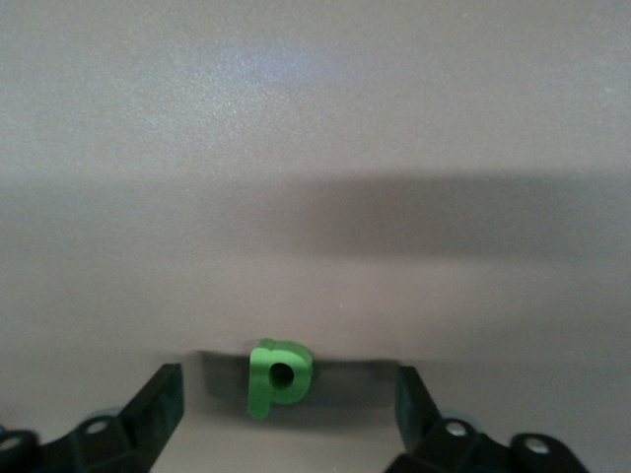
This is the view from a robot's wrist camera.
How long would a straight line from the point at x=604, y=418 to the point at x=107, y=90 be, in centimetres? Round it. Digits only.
23
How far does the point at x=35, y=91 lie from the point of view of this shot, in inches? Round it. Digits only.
6
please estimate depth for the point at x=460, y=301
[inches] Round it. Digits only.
6
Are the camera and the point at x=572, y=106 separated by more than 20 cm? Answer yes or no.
no
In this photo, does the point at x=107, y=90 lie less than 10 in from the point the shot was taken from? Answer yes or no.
yes
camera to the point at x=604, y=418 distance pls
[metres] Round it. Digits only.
0.15
